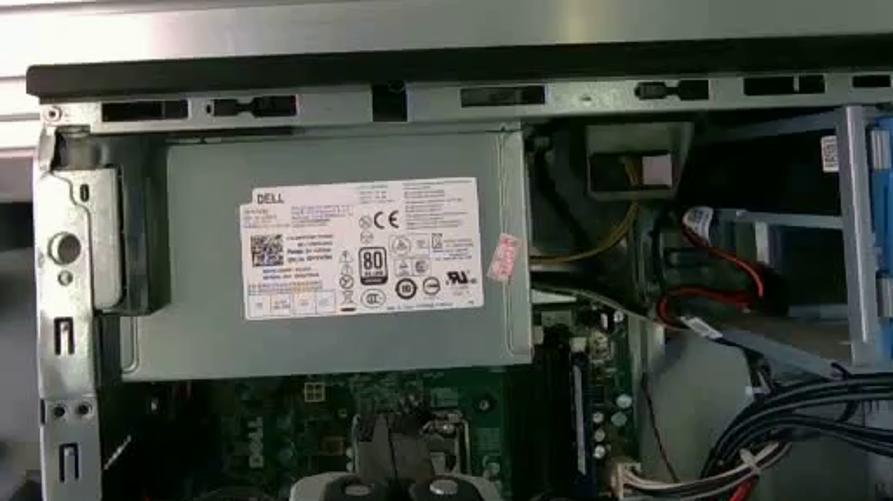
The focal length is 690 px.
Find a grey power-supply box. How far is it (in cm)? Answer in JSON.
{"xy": [321, 277], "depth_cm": 22.2}
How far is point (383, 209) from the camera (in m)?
0.223
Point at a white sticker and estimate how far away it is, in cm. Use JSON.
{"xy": [375, 246], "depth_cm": 22.3}
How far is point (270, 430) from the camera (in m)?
0.358
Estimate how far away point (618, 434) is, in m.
0.357
